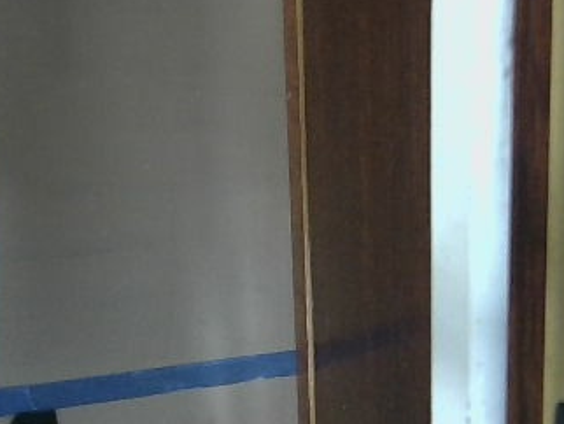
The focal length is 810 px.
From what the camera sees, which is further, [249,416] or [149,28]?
[249,416]

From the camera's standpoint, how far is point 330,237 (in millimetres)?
272

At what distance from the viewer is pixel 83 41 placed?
0.830 ft

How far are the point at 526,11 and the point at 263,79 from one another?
5.22 inches

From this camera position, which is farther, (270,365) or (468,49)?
(270,365)

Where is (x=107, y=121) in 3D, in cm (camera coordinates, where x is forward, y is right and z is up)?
(26.3, -5.7, 2.9)

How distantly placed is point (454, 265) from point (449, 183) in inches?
0.56

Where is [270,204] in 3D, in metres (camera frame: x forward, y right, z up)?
(0.293, -0.004, 0.003)

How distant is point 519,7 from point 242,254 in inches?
6.16

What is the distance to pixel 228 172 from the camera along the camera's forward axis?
284mm

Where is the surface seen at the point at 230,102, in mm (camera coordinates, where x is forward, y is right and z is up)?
(278, -18, 38)

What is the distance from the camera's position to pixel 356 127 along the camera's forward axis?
9.62 inches

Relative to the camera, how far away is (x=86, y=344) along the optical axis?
27.9 cm

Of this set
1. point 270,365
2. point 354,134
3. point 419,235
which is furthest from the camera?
point 270,365

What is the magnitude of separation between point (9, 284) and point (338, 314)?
0.108m

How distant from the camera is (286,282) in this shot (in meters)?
0.304

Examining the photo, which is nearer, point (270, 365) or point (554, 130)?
point (554, 130)

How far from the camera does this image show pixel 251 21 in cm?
27.3

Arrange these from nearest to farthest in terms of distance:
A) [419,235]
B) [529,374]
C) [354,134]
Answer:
[529,374]
[419,235]
[354,134]

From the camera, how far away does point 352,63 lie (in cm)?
23.9

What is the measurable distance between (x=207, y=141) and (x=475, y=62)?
16.1 cm

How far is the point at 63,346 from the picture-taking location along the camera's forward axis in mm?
276

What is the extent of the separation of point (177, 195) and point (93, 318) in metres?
0.050
